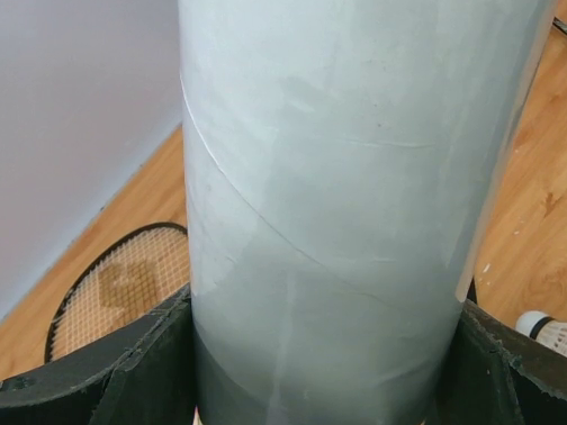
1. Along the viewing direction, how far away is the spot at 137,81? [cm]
69.2 cm
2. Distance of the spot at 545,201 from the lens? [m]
0.379 m
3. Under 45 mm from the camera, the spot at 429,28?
no
